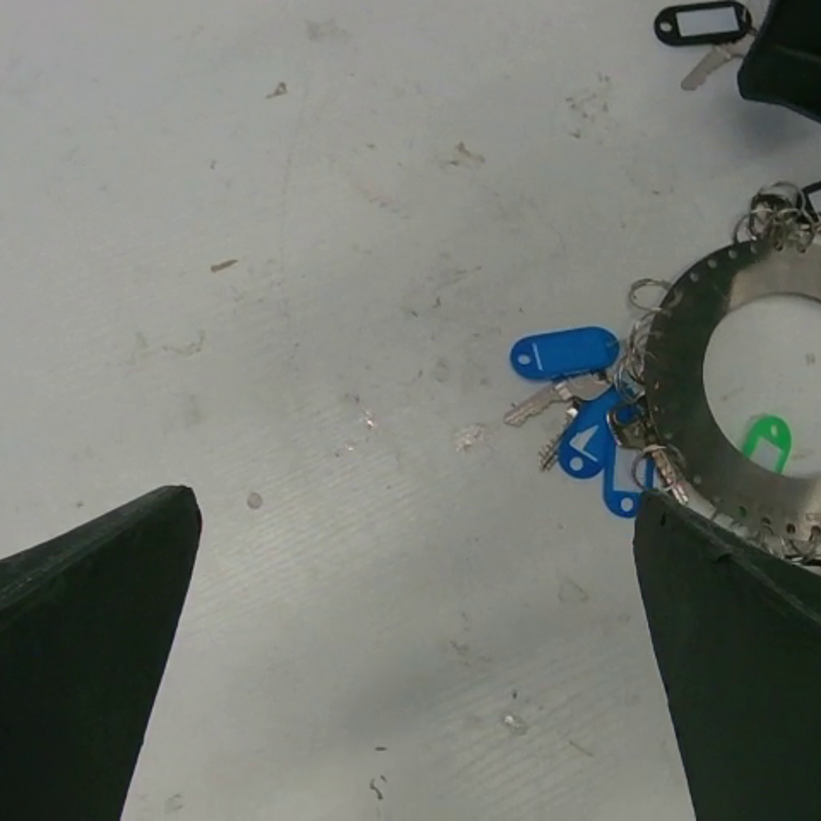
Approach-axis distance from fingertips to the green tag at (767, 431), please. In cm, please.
12.5

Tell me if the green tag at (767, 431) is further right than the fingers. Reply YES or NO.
YES

